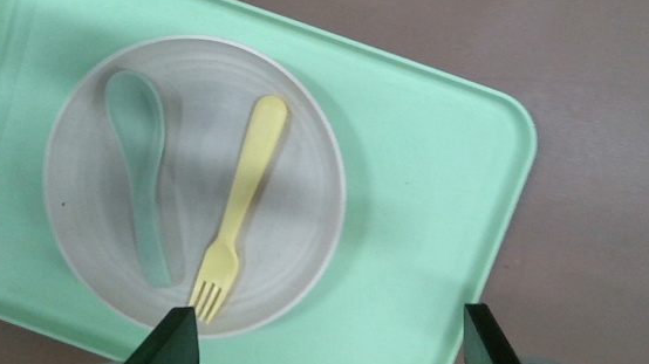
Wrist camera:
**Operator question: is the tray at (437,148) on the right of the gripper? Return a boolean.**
True

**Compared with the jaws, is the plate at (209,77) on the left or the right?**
The plate at (209,77)? left.

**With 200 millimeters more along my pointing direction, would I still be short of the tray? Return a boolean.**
False

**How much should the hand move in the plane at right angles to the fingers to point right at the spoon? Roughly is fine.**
It needs 136 millimeters to the left and 79 millimeters up.

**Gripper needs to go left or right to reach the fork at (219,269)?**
The fork? left.

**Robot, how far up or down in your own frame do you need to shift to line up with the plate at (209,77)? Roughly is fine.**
Looks like 91 millimeters up.

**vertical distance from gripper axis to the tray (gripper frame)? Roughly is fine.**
The tray is 44 millimeters up.

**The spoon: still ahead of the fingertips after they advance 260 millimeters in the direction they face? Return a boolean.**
False

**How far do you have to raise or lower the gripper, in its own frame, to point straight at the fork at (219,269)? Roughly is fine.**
The up/down move of the end effector in its own frame that lines it up with the fork at (219,269) is 39 millimeters down.

